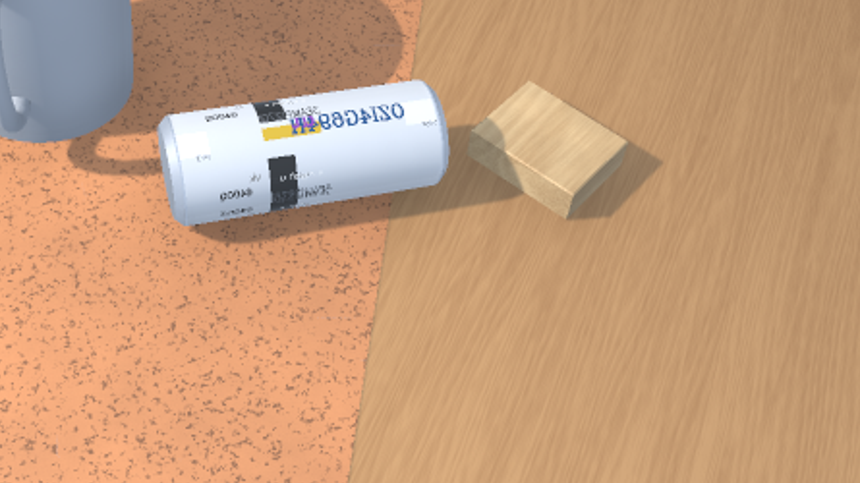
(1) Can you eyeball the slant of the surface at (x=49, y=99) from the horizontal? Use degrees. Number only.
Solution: 87
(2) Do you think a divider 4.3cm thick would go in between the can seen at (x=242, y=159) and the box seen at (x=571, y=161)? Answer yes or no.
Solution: No.
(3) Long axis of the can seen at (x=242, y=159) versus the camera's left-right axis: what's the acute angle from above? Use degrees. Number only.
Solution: 17
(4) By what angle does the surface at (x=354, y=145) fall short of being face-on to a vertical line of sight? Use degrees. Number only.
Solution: 44
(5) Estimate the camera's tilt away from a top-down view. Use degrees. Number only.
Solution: 39
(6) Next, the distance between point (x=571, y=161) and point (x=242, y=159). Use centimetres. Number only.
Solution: 16.9
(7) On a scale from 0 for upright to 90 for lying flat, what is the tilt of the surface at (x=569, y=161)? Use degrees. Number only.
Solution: 90
